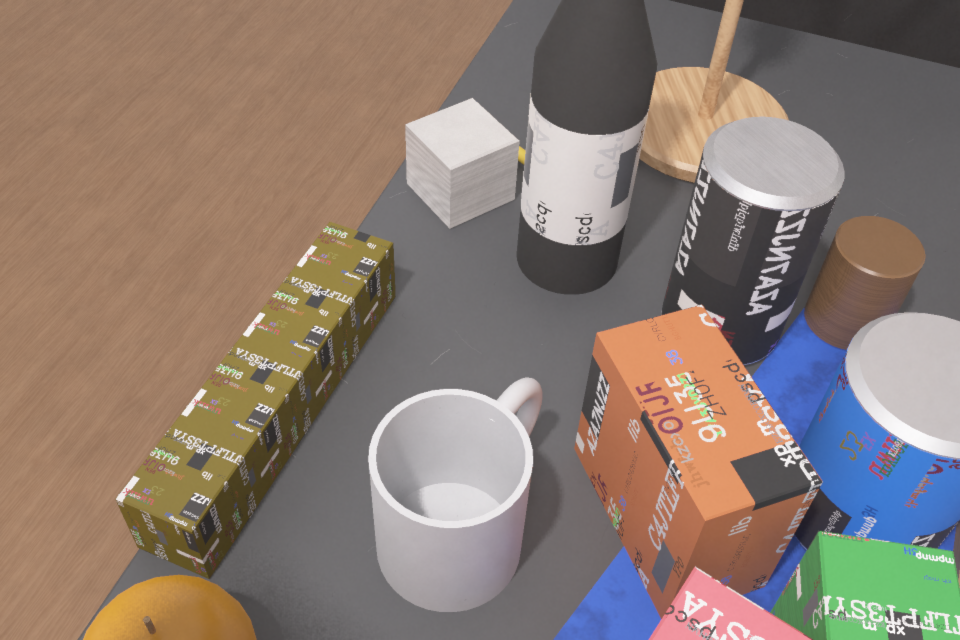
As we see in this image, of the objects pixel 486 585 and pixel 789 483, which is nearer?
pixel 789 483

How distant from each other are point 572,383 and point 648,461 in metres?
0.12

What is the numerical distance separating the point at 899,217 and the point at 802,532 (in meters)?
0.26

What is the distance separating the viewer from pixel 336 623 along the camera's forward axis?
43.9cm

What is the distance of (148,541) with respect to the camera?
0.45 meters

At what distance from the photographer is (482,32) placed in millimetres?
2040

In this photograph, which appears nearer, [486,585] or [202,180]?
[486,585]

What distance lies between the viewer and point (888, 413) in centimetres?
38.8

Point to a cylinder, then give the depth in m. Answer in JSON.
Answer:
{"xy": [862, 277], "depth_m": 0.511}

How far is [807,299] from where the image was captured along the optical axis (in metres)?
0.58

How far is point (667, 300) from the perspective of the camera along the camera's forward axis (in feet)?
1.78

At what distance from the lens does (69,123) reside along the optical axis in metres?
1.80

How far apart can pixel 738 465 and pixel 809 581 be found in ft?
0.35

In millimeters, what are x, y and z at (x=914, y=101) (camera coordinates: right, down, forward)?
(306, -154, 705)

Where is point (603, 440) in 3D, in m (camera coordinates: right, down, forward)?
(0.057, 0.055, 0.458)

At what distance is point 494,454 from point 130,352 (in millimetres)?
1141

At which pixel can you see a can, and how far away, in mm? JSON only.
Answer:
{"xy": [753, 228], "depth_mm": 462}

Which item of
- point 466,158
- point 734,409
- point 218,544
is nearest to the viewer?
point 734,409

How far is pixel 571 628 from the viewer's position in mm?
441
